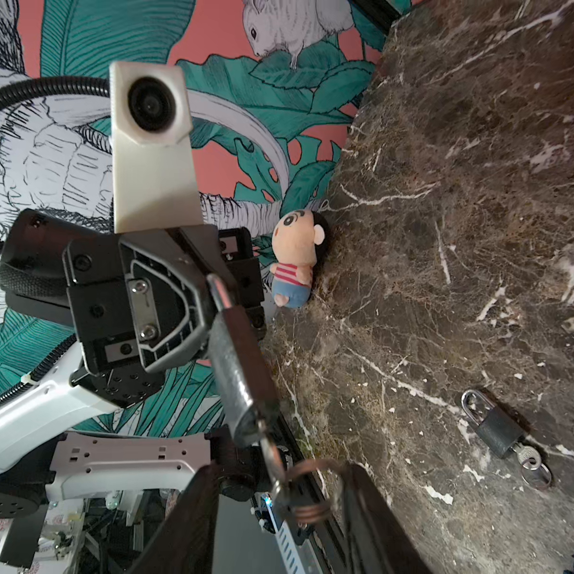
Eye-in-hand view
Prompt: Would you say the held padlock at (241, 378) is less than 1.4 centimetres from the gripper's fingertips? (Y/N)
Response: N.

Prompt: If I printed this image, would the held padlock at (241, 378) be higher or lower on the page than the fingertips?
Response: Higher.

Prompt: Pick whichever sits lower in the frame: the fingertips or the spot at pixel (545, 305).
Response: The fingertips.

